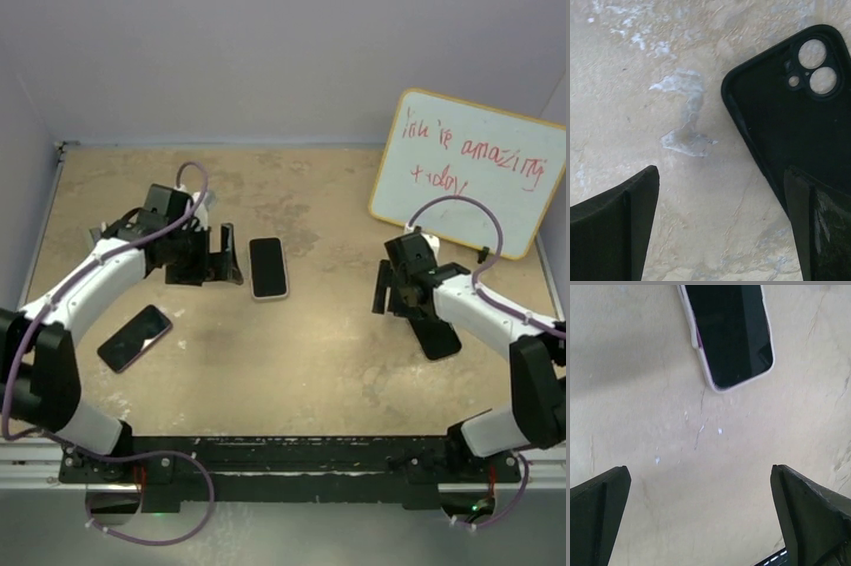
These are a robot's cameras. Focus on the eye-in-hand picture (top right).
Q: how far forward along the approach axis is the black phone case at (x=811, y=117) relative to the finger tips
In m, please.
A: 0.033
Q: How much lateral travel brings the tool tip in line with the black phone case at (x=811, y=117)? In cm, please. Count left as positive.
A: -5.7
